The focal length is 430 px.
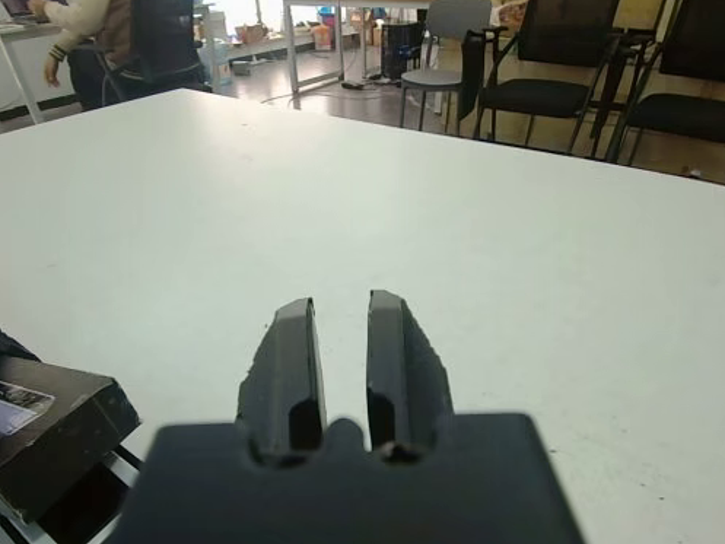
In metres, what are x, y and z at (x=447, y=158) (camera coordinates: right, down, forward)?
(0.106, -0.142, 0.569)

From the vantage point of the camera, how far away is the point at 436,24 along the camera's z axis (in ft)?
8.056

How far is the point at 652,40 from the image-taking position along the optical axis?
2065 mm

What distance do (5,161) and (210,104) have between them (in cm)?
35.7

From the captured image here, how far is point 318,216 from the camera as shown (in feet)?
1.409

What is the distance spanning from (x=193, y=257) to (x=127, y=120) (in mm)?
522

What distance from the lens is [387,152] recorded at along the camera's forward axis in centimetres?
59.1

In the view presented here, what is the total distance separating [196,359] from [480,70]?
2.296 m

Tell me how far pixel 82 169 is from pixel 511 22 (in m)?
2.570

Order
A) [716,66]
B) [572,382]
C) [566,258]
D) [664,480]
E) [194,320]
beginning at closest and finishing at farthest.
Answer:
[664,480] → [572,382] → [194,320] → [566,258] → [716,66]

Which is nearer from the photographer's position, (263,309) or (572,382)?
(572,382)

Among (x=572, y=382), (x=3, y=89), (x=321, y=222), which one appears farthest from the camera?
(x=3, y=89)

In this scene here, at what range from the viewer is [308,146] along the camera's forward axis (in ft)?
2.023

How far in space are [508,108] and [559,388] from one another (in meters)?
2.166

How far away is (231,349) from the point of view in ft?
0.870

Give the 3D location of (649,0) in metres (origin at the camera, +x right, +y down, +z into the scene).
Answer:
(1.317, -1.239, 2.126)

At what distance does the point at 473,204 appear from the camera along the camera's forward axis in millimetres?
451

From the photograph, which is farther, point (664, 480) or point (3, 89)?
point (3, 89)

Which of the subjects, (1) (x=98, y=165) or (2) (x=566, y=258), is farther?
(1) (x=98, y=165)

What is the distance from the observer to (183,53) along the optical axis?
7.246 feet

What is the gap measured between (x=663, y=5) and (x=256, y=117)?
2.250 meters

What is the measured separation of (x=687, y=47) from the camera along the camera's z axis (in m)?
1.948

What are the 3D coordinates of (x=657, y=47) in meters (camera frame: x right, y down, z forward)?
(1.306, -0.990, 2.045)
